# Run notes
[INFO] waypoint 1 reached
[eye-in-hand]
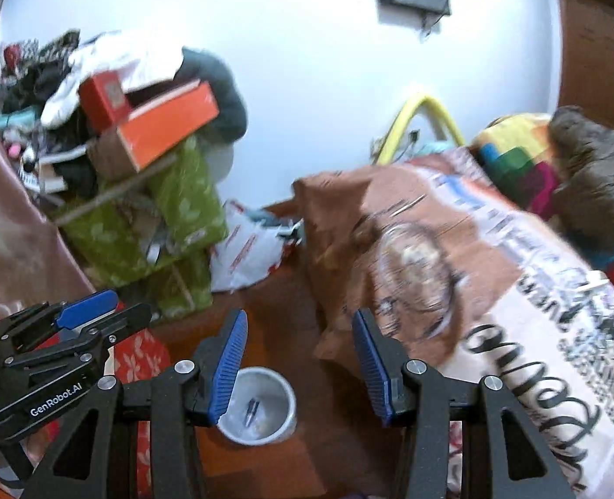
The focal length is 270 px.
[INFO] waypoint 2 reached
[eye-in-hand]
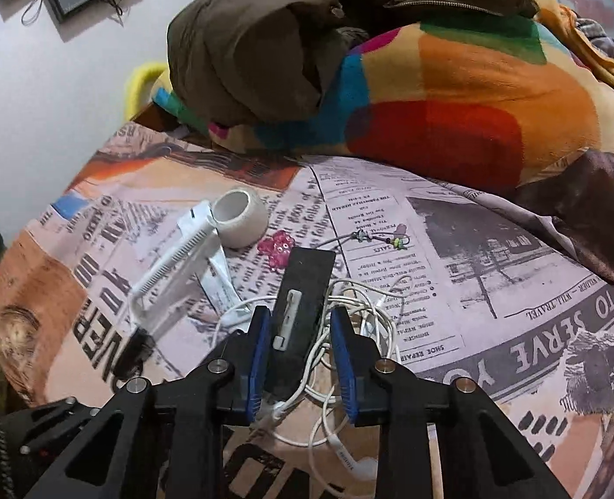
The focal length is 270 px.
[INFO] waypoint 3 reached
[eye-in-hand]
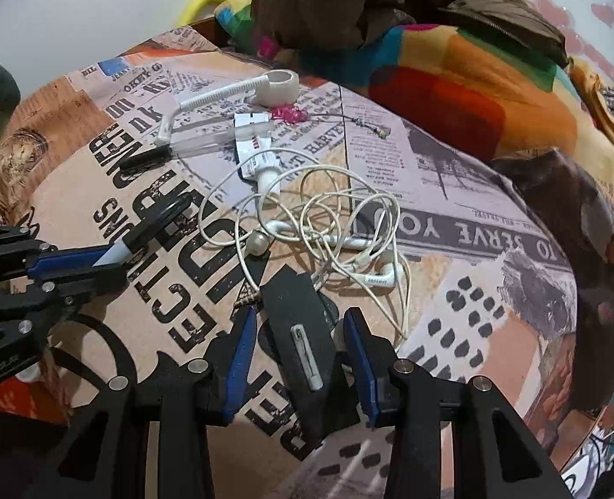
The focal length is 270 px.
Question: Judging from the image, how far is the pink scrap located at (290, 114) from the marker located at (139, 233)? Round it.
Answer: 6 in

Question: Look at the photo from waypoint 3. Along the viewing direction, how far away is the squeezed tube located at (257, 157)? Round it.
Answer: 7 in

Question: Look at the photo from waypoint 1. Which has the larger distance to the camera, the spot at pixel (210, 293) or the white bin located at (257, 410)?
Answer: The spot at pixel (210, 293)

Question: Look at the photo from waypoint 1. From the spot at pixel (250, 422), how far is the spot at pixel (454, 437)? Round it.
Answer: 22 in

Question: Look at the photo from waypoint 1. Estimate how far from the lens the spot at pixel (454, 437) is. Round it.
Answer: 10 in

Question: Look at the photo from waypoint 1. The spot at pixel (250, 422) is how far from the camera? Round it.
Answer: 24 in

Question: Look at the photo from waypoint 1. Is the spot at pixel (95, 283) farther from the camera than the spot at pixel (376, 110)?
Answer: No

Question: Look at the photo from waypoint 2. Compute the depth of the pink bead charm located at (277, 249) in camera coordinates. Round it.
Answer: 7 in

